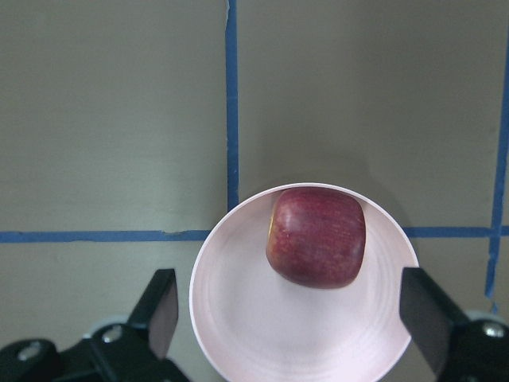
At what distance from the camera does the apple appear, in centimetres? 26 centimetres
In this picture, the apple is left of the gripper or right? right
